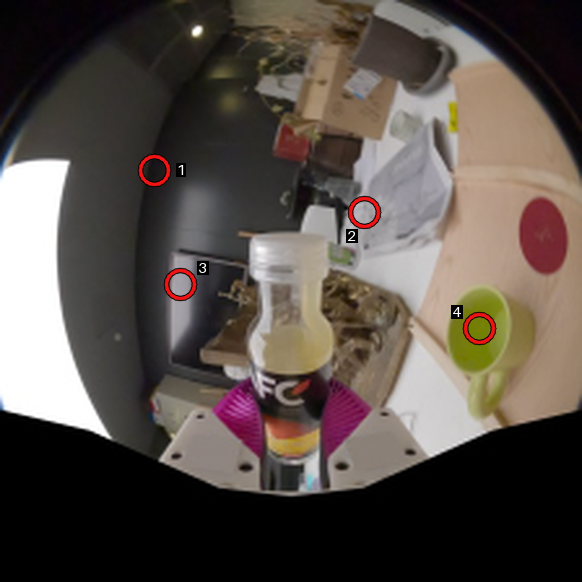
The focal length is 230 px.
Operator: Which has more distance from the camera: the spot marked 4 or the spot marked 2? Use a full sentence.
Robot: Looking at the spot marked 2 and the spot marked 4, the one further back is the spot marked 2.
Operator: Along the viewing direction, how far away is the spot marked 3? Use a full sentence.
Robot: Seen from the camera, the spot marked 3 lies at a depth of 2.36 meters.
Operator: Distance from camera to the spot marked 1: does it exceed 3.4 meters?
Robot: No.
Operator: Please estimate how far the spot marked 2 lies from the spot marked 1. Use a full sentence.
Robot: The actual distance between the spot marked 2 and the spot marked 1 is close to 2.57 meters.
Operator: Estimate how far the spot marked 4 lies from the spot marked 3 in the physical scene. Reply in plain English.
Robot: Straight-line distance, the spot marked 3 to the spot marked 4: 2.63 meters.
